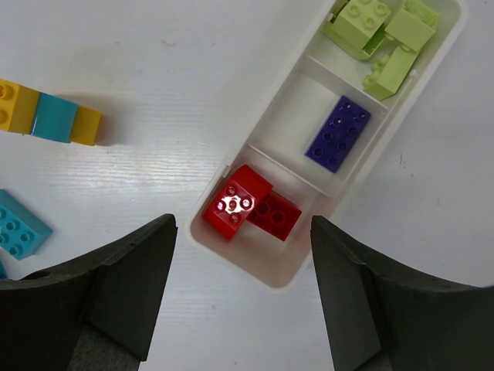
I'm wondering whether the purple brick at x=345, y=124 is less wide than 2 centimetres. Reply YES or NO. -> NO
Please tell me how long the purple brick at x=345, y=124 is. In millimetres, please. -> Estimated 63 millimetres.
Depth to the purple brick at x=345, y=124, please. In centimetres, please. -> It's roughly 27.4 centimetres from the lens.
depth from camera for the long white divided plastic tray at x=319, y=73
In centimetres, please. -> Roughly 26.3 centimetres from the viewpoint.
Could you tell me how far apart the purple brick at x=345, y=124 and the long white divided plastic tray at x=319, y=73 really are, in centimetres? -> Roughly 5.0 centimetres.
